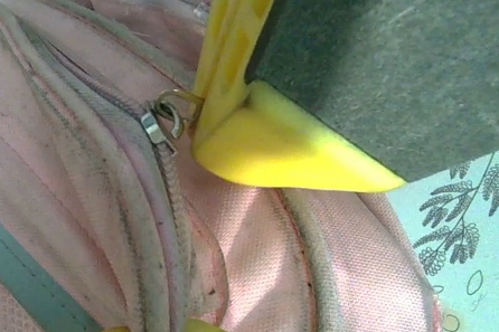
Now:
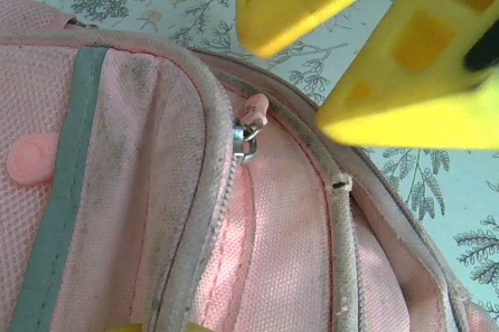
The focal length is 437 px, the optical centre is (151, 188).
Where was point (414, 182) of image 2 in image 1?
[490, 163]
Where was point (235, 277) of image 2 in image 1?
moved
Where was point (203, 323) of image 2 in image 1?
moved
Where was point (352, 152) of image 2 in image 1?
moved
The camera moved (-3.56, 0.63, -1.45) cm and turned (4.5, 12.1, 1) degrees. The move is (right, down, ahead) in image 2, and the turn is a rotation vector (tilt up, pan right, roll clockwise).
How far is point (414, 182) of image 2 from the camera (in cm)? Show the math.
Match in image 1: (490, 163)
Lens distortion: small
Without the rotation = (490, 163) rotated by (-4.5, -12.1, -1) degrees = (361, 194)
Shift in x = 361 − 414 = -53 px
Pixels from centre = 361 − 151 = 210 px
Depth = (focal length × move right − pixels from centre × move ahead) / shift = (437 × (-3.56) − 210 × (-1.45)) / (-53) = (-1555.72 − (-304.5)) / (-53) = -1251.22 / (-53) = 23.6 cm
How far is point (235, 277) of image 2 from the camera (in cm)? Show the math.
Match in image 1: it moved, so can't triangulate
Depth ≈ 10.1 cm
